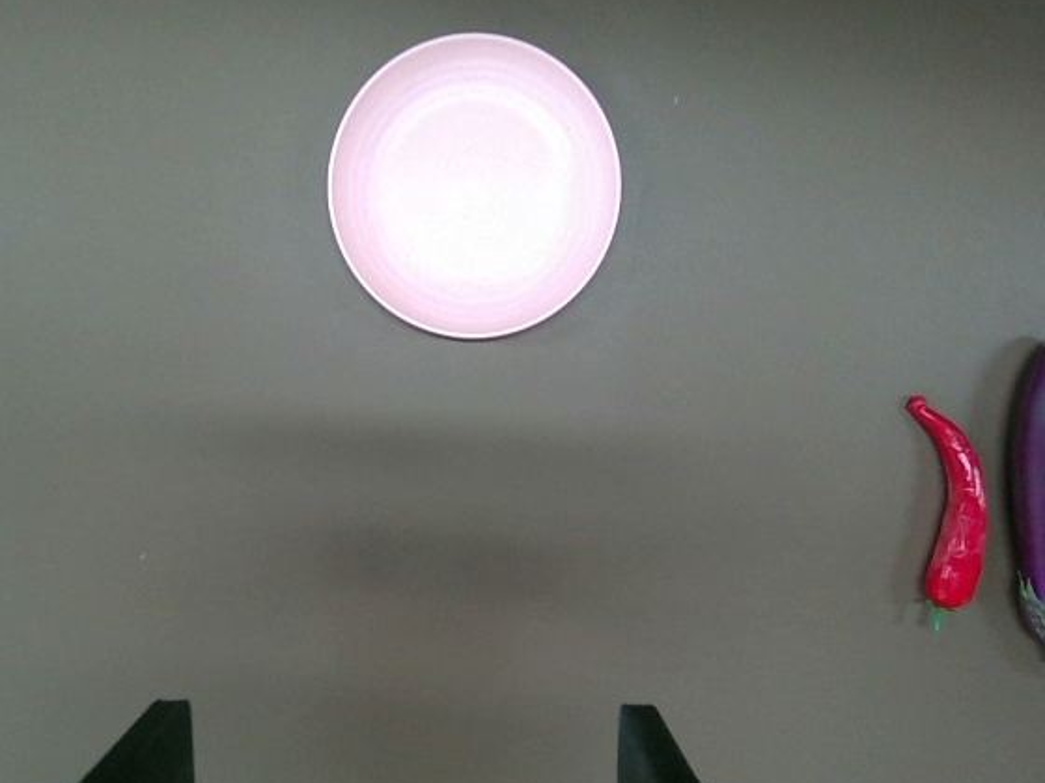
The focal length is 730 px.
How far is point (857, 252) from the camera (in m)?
0.510
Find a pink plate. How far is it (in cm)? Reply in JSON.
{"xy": [474, 185], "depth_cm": 50.1}
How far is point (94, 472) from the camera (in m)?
0.550
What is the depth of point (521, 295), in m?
0.510
